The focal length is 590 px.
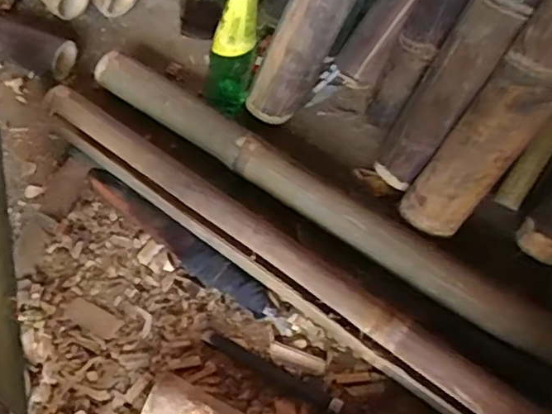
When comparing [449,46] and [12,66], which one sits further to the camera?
[12,66]

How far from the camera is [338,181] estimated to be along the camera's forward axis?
29.45 inches

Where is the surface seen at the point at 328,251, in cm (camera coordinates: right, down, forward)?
(5.3, 4.7, 67.6)

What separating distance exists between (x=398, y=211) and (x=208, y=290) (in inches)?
9.09

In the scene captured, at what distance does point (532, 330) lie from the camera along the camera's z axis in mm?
636

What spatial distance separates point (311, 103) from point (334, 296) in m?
0.301

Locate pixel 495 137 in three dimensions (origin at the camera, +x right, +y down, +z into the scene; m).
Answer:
(0.205, -0.069, 0.614)

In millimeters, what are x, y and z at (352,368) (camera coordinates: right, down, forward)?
(70, 158, 626)

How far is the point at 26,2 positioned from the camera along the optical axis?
0.788 meters

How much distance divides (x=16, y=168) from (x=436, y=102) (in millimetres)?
488

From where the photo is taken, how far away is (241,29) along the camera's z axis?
63.0 cm

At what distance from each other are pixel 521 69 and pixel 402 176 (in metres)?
0.179

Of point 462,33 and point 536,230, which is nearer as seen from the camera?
point 462,33

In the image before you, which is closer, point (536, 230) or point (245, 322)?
point (245, 322)

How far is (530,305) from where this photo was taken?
647mm

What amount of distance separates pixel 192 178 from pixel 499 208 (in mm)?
360

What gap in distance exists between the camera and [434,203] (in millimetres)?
666

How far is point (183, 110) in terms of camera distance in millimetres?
685

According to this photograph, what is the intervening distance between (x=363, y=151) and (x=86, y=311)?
40.4 cm

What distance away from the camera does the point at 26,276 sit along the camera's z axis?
1.993 feet

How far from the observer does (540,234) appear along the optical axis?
0.695 meters
